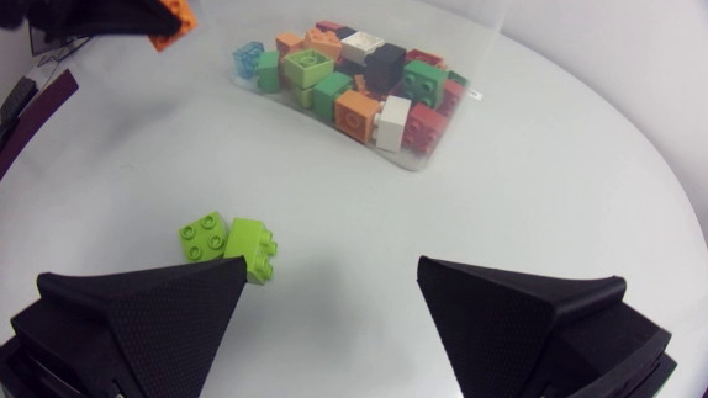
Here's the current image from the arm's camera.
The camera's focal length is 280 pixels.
**Question:** Tell me how far into the scene the spot at (334, 175) sits, measured from the camera. I need it in cm. Just the number.
**Answer:** 21

**Question:** closest to cam between the spot at (363, 284) and the spot at (575, 210)?
**Answer:** spot at (363, 284)

**Question:** Looking at this photo, is the spot at (217, 36) farther from the camera than the spot at (112, 202)? Reply YES or NO.
**Answer:** YES

**Question:** Which one is closer up, the spot at (189, 327) or the spot at (566, 250)?
**Answer:** spot at (189, 327)

**Question:** What's the straight distance from the spot at (112, 202) over to the spot at (575, 210) in cm? Just the number.
**Answer:** 44

